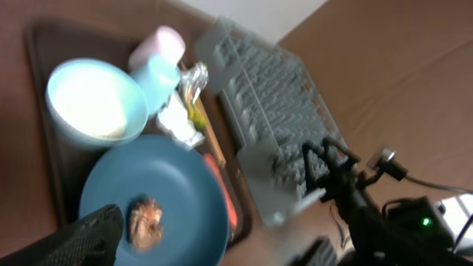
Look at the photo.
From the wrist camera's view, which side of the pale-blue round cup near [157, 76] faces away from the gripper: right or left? left
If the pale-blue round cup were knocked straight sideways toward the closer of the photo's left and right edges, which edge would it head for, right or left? left
